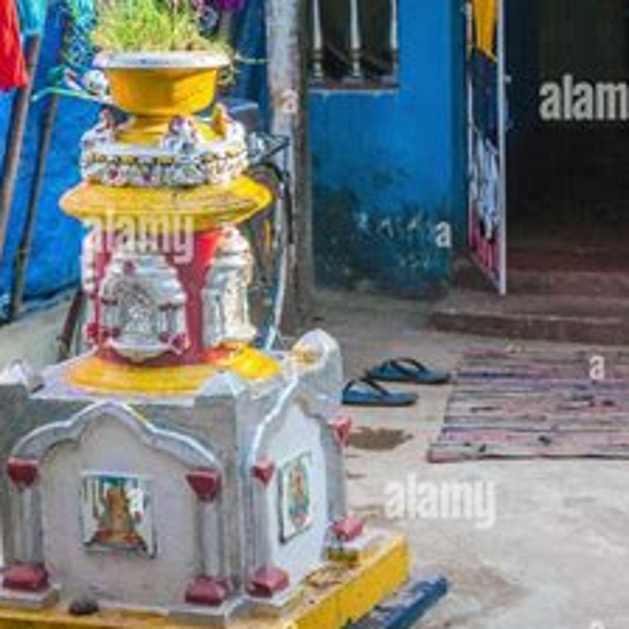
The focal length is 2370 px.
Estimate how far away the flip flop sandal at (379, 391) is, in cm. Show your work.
Opposite edges: (342, 393), (418, 396)
True span ≈ 35.1 cm
Span in the image = √((418 - 342)² + (396 - 393)²) = 76 px
Depth = focal length × true span / span in the image = 2370 × 35.1 / 76 = 1094.6 cm
